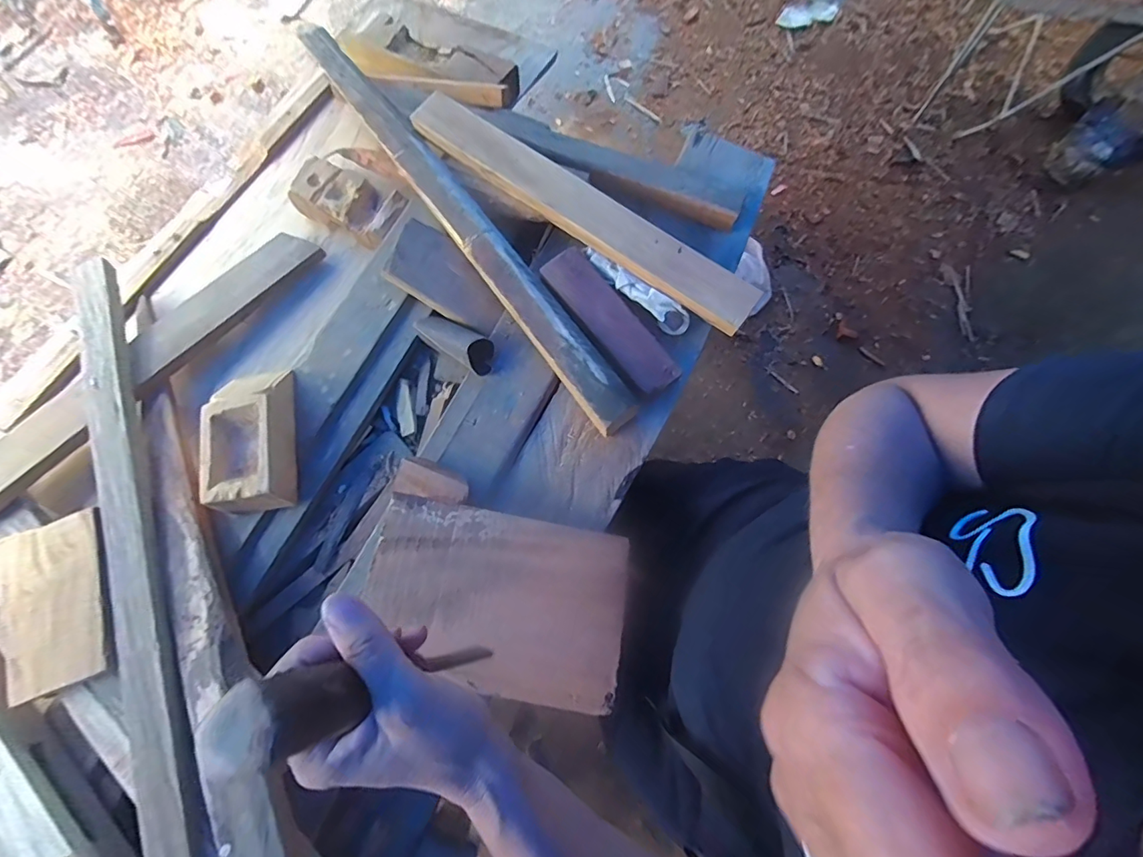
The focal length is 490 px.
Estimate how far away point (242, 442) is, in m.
0.464
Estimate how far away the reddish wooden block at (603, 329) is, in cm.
51.4
